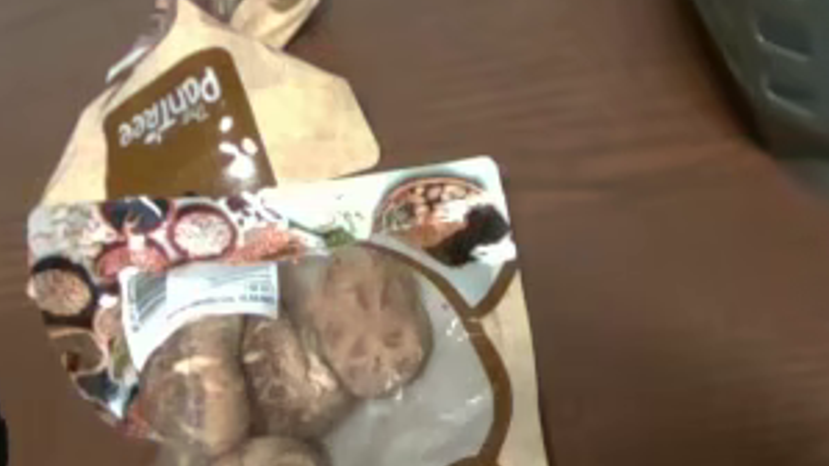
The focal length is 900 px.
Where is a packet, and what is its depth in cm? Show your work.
Pixel: (295, 334)
Edge pixels: (102, 414), (532, 376)
Size in the image = sqrt((532 - 102)^2 + (414 - 376)^2) = 432 px
Real size ≈ 12.7 cm
Distance from the camera = focal length * real size / size in the image = 900 * 12.7 / 432 = 26.5 cm
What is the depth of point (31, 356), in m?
0.337
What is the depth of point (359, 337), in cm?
27.0
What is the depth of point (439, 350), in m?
0.281
